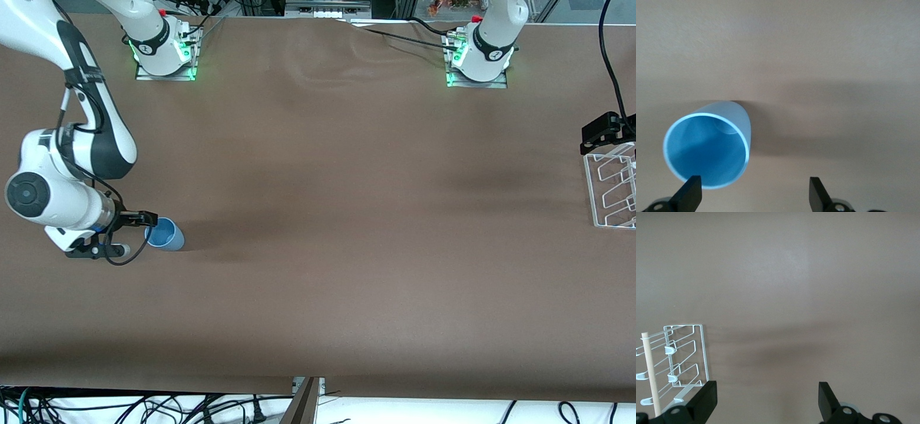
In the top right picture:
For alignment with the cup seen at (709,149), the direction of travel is left.
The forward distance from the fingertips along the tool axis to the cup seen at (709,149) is 0.071 metres.
